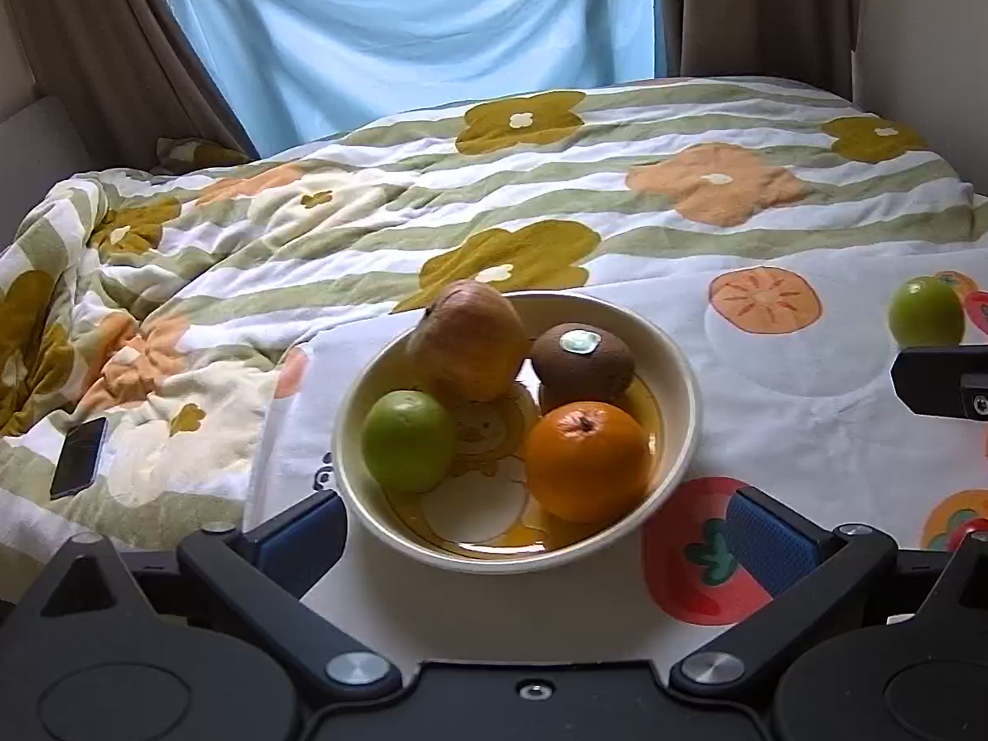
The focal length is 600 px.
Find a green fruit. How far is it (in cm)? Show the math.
Pixel: (407, 441)
Opposite edges: (409, 390), (409, 493)
Size in pixels = 493 - 390 = 103 px
Real size ≈ 5.3 cm
Depth = focal length × real size / size in pixels = 600 × 5.3 / 103 = 30.9 cm
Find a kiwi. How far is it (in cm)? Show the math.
Pixel: (583, 361)
Opposite edges: (534, 371), (631, 355)
Size in pixels = √((631 - 534)² + (371 - 355)²) = 98 px
Real size ≈ 5.5 cm
Depth = focal length × real size / size in pixels = 600 × 5.5 / 98 = 33.7 cm
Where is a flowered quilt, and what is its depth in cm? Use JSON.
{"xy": [546, 203], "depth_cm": 90.3}
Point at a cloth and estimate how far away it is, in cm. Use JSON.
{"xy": [813, 413], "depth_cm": 32.6}
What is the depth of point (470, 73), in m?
1.490
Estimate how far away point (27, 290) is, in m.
0.675
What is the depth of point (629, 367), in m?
0.330
